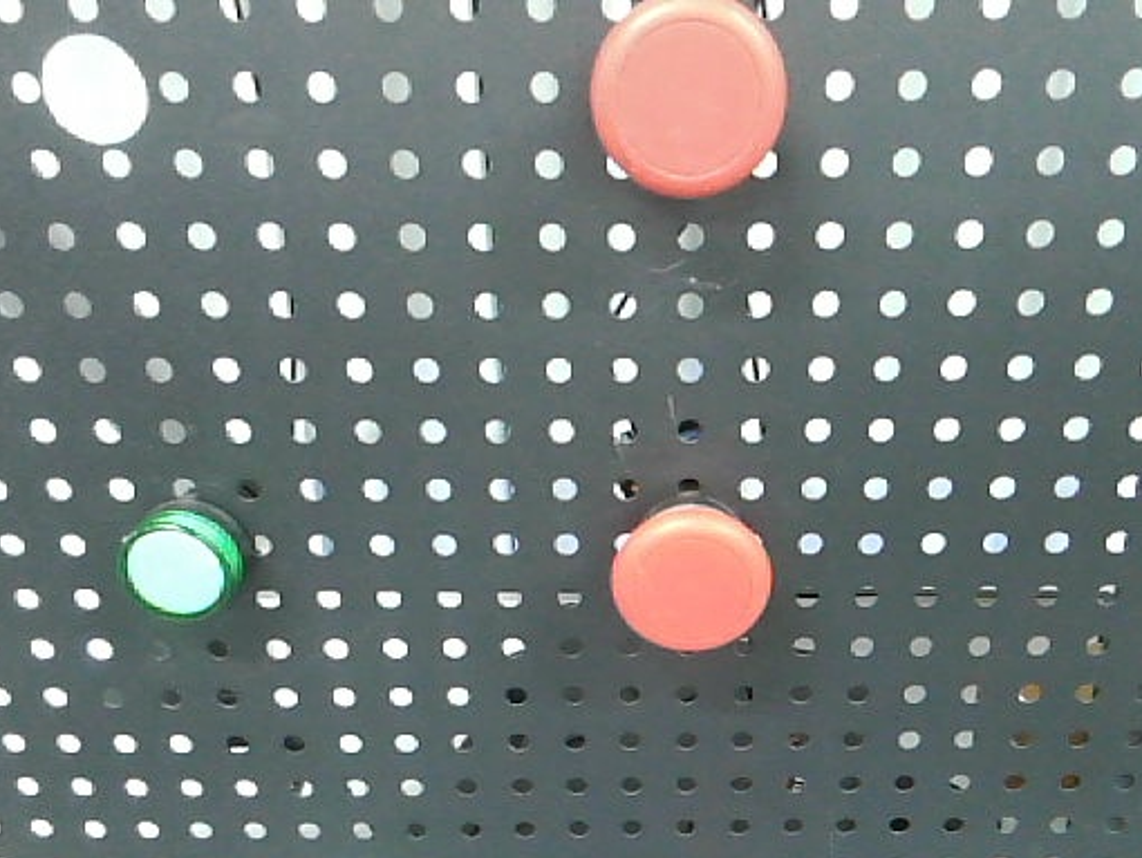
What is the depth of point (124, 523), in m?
0.283
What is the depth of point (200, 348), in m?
0.262
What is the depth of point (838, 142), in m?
0.241
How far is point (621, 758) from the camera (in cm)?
31.5
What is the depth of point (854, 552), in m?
0.284
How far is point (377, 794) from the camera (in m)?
0.320
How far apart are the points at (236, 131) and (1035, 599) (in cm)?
22.6
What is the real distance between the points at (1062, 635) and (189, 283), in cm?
23.8
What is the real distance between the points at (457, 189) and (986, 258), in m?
0.121
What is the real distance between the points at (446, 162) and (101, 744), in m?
0.194
